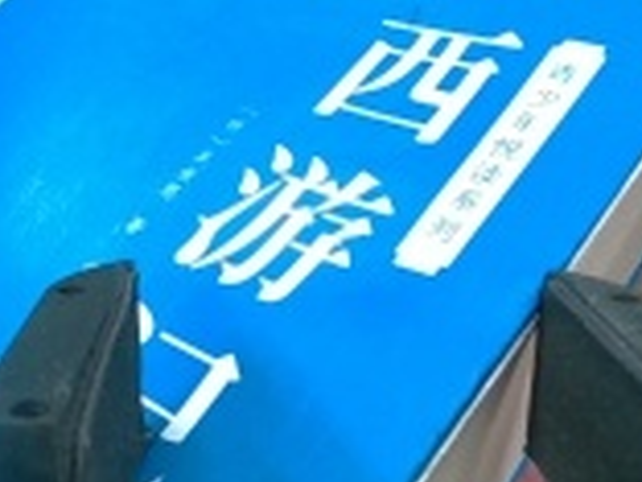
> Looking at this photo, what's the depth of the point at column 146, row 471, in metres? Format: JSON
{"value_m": 0.094}
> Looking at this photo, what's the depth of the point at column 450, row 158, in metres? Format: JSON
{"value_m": 0.131}
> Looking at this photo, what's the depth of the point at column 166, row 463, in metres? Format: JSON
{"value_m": 0.101}
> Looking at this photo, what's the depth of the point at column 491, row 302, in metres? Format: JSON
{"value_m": 0.100}
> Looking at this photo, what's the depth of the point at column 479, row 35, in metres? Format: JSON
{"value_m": 0.149}
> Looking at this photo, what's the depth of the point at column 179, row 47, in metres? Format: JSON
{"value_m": 0.163}
